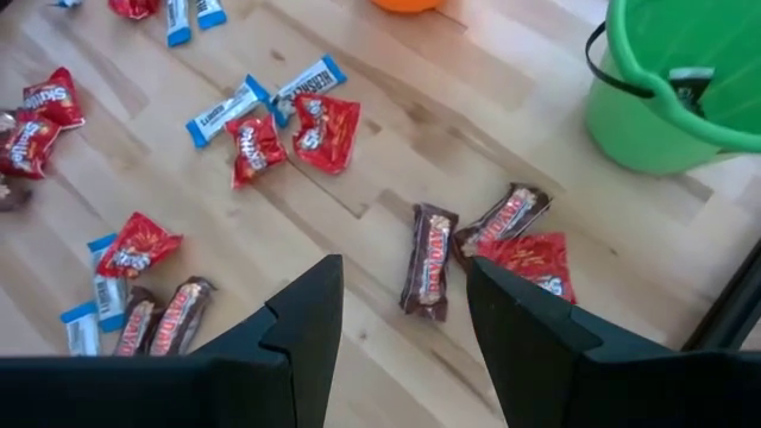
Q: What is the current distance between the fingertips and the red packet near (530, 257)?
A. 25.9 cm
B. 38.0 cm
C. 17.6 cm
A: A. 25.9 cm
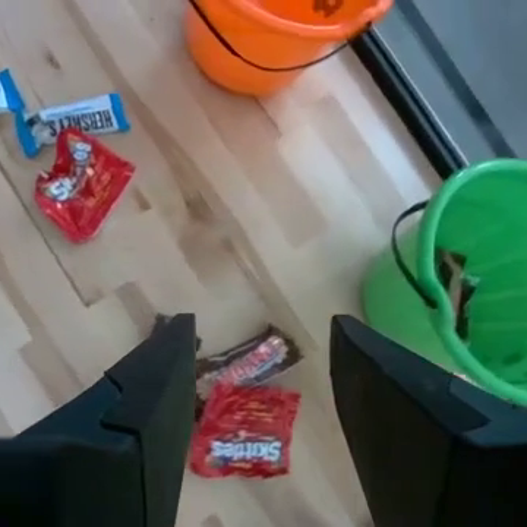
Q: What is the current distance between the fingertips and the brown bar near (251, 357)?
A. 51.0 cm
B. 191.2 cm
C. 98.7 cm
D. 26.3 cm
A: D. 26.3 cm
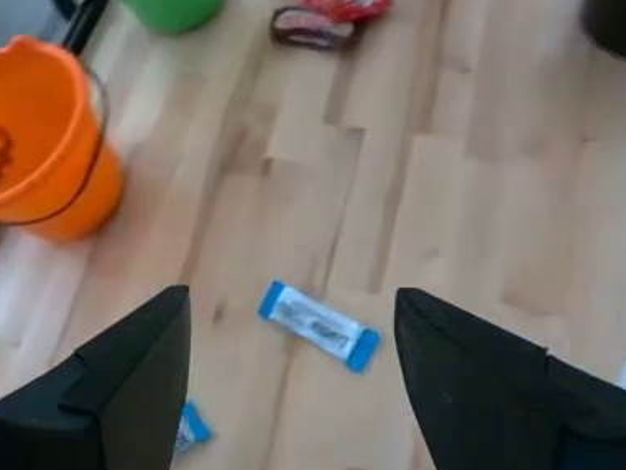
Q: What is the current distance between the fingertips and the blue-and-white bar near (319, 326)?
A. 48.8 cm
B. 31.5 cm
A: B. 31.5 cm
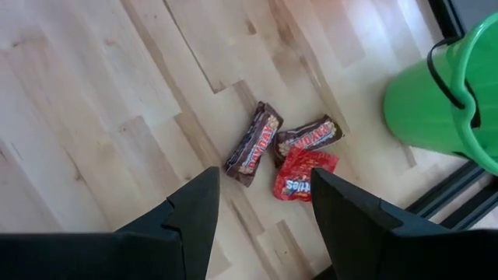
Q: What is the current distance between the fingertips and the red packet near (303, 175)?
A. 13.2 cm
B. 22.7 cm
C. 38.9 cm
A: B. 22.7 cm
